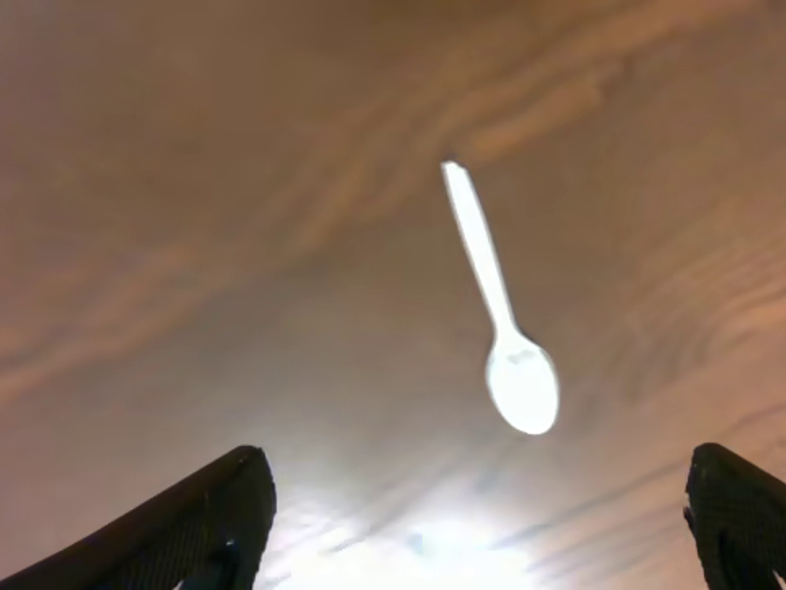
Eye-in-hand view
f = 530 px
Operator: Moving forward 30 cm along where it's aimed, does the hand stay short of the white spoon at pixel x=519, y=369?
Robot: nope
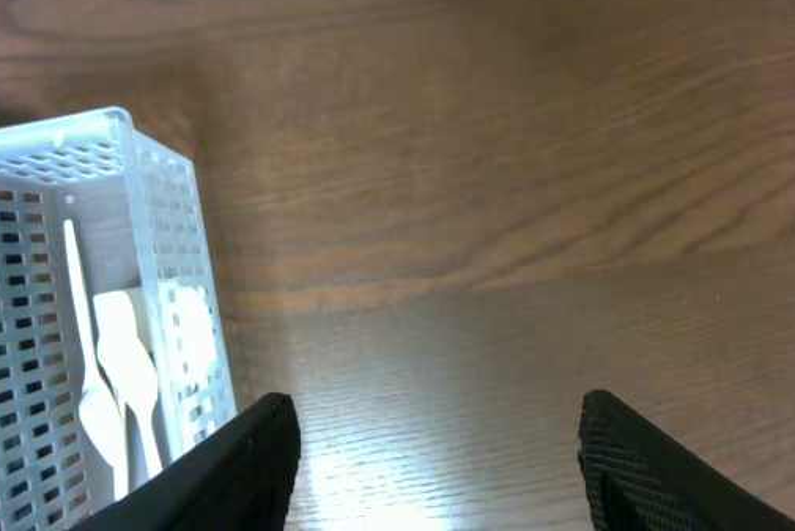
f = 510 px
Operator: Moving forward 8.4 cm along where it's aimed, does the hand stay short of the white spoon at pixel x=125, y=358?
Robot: yep
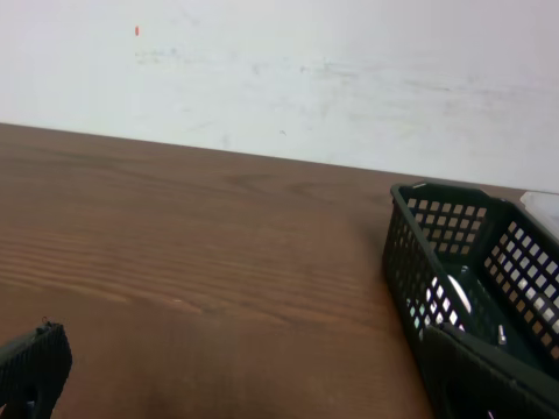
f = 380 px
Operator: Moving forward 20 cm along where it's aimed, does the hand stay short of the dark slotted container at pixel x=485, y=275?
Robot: yep
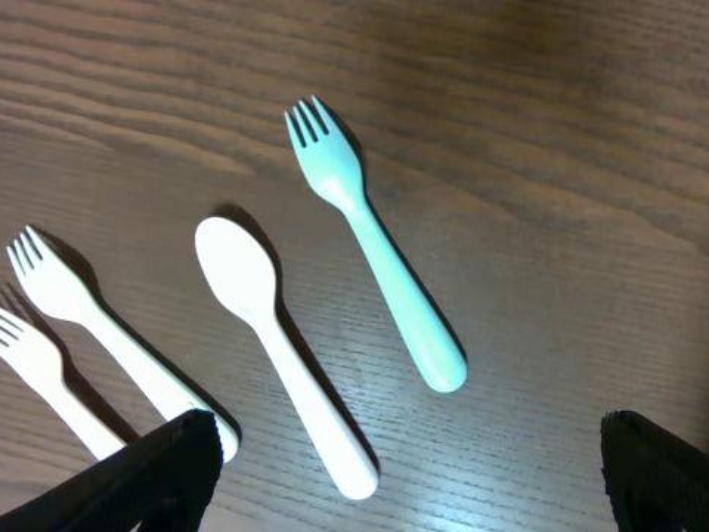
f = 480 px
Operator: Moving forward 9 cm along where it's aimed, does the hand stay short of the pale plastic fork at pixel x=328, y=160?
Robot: yep
